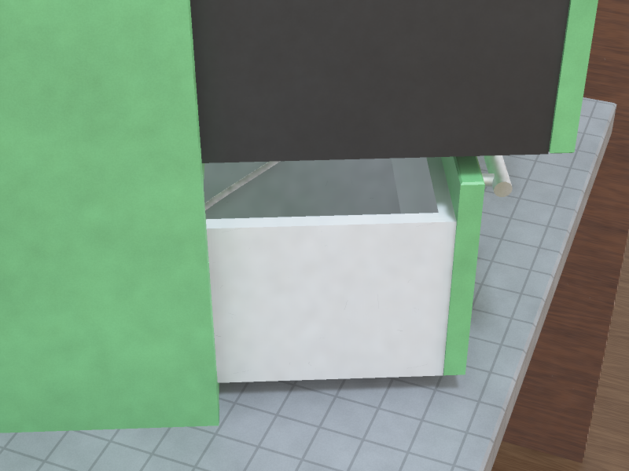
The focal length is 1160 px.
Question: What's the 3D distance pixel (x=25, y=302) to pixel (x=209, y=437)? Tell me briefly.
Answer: Straight-line distance, pixel (x=25, y=302) to pixel (x=209, y=437): 0.126 m.

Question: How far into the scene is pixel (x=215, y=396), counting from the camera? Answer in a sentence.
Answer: The range from the camera to pixel (x=215, y=396) is 0.621 m.

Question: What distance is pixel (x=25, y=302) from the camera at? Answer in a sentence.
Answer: From where the picture was taken, pixel (x=25, y=302) is about 0.577 m away.

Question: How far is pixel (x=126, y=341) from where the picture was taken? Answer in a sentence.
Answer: In this image, the depth of pixel (x=126, y=341) is roughly 0.596 m.

